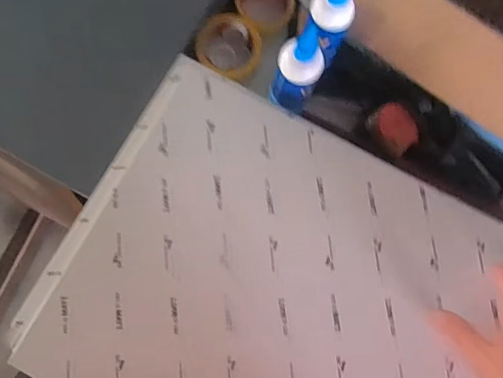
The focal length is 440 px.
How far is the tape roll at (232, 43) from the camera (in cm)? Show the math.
Endpoints: (199, 30), (258, 65)
True span ≈ 10.4 cm
Span in the image = √((258 − 199)² + (65 − 30)²) = 69 px
Depth = focal length × true span ÷ span in the image = 440 × 10.4 ÷ 69 = 66.3 cm
